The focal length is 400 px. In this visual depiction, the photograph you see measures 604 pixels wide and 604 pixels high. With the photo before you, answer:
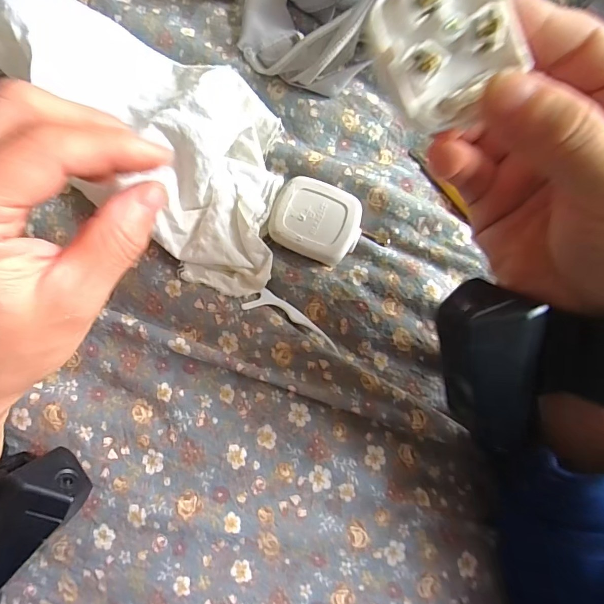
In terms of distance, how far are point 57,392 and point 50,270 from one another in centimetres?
9.9

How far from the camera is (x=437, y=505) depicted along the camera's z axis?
21.7 cm

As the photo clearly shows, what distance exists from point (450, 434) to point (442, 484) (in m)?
0.030

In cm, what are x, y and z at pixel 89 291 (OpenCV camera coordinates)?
(-8.3, -0.4, 15.5)

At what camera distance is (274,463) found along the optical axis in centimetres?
21.0

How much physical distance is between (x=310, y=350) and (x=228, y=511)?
95mm

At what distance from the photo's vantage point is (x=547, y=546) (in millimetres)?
185

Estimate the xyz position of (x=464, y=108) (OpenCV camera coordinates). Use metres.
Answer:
(0.056, -0.066, 0.143)

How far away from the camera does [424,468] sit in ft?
0.736

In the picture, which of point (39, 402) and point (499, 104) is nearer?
point (499, 104)

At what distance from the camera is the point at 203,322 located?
22.2 centimetres

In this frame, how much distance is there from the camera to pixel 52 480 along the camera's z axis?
0.183 metres

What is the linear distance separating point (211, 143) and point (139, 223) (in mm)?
77

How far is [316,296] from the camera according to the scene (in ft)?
0.769

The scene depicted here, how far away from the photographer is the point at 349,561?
0.686 feet

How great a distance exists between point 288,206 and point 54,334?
142 millimetres

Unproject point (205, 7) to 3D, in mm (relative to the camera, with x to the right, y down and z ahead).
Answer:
(-65, -193, 271)

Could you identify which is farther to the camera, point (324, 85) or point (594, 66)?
point (324, 85)

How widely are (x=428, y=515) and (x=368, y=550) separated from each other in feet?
0.122

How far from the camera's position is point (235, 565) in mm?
206

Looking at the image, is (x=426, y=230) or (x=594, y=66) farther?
(x=426, y=230)
